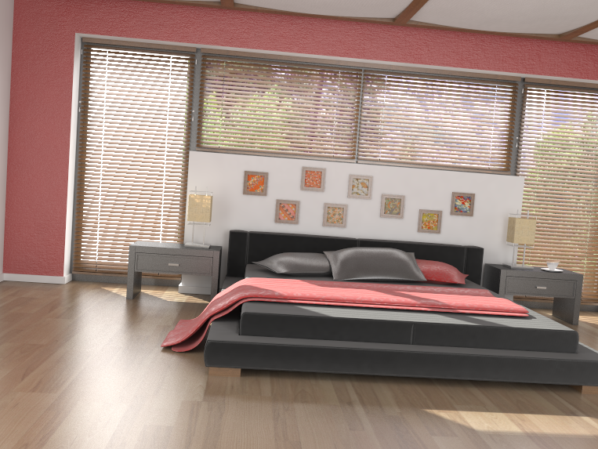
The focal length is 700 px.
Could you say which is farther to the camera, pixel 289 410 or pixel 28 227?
pixel 28 227

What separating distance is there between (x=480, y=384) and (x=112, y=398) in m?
1.90

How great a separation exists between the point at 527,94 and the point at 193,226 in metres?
3.21

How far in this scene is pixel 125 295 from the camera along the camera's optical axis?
18.4ft

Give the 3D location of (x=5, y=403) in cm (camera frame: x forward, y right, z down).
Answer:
(292, -122, 75)

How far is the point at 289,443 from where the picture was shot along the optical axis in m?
2.68

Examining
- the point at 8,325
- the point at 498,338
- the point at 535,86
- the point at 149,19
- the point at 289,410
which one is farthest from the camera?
the point at 535,86

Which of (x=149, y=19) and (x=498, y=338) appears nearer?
(x=498, y=338)

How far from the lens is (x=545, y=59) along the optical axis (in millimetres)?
6080

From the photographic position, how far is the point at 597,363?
3627 millimetres

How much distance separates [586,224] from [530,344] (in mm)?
3069

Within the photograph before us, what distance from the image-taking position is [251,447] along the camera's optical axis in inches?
103

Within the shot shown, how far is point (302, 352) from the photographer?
352cm

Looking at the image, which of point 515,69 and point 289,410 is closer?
point 289,410

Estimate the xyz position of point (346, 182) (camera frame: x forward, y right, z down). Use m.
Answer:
(5.94, 0.40, -0.35)

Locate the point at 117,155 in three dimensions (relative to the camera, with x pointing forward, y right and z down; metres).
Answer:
(6.08, -1.58, -0.60)

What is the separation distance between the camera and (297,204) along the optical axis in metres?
5.92

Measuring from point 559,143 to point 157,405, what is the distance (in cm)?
471

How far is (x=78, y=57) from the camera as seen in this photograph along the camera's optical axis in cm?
598

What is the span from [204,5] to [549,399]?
3.94 meters

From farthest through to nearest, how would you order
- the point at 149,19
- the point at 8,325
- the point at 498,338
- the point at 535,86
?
the point at 535,86 > the point at 149,19 > the point at 8,325 > the point at 498,338

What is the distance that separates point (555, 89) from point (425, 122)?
1.26 metres

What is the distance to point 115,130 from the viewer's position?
607 cm
